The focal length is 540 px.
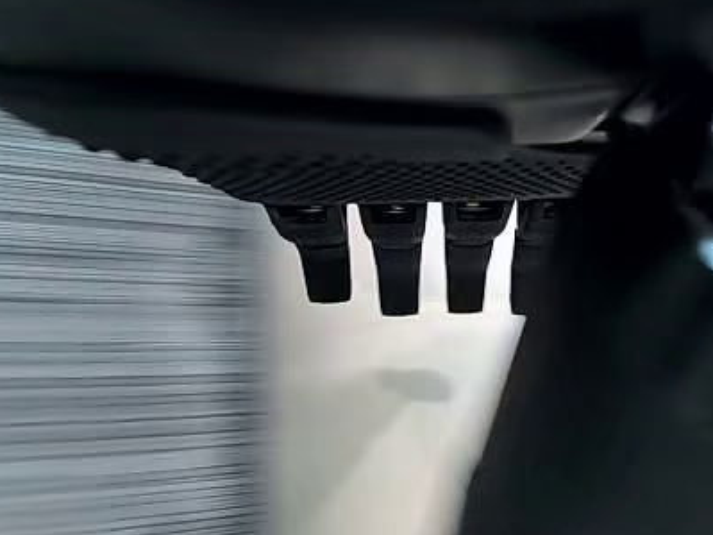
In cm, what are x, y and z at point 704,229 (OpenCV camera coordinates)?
(4.0, -0.4, 5.7)

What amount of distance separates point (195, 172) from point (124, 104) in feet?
0.066

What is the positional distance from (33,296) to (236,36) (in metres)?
0.611

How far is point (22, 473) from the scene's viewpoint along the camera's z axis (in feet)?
1.775

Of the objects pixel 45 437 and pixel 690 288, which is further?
pixel 45 437

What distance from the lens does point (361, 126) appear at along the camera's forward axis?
66mm

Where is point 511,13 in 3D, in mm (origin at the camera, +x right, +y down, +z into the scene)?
(15, -25, 51)

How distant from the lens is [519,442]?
86 mm

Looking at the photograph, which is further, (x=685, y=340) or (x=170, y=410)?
(x=170, y=410)

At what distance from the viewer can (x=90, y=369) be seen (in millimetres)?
576

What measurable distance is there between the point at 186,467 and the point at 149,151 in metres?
0.545

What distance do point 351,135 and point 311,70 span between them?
1.1cm

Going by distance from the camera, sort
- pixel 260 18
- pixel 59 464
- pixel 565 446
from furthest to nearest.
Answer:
pixel 59 464 → pixel 565 446 → pixel 260 18

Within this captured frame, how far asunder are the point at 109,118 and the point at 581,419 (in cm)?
7.4

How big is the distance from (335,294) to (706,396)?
0.102 metres

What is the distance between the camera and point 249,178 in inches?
3.43

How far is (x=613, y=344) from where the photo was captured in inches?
2.64

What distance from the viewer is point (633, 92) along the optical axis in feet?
0.185

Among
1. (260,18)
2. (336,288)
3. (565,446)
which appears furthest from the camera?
(336,288)

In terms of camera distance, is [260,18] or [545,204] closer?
[260,18]

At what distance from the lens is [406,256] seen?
141 mm

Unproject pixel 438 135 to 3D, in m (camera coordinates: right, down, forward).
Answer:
(0.010, -0.017, 0.067)

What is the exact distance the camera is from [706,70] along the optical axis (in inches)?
2.07
